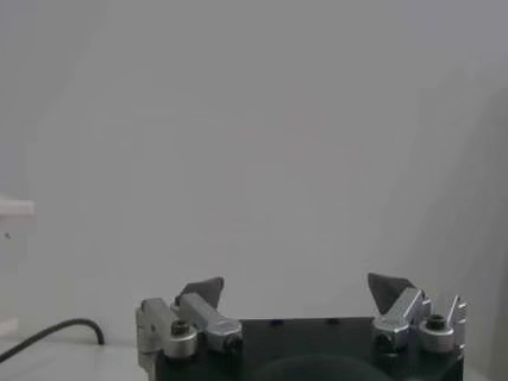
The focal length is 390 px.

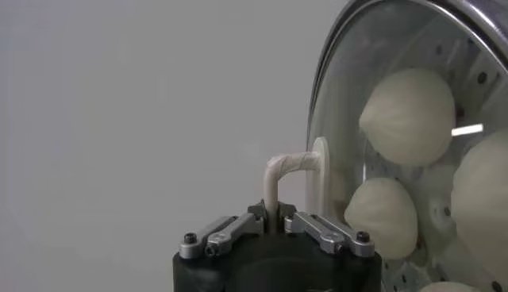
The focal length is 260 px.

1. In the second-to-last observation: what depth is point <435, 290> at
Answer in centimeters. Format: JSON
{"value_cm": 56.9}
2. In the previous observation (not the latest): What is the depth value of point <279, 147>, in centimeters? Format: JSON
{"value_cm": 56.4}
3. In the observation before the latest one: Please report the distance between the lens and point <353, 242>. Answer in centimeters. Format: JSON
{"value_cm": 56.4}
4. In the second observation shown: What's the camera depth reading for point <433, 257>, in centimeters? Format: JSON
{"value_cm": 22.3}
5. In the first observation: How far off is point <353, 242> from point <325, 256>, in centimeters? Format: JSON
{"value_cm": 4.8}
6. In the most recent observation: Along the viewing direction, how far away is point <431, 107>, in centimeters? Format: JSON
{"value_cm": 18.5}
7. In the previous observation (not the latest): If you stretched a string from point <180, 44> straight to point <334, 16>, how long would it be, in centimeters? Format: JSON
{"value_cm": 23.0}
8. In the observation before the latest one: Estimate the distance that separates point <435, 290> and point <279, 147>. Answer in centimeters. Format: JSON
{"value_cm": 32.2}
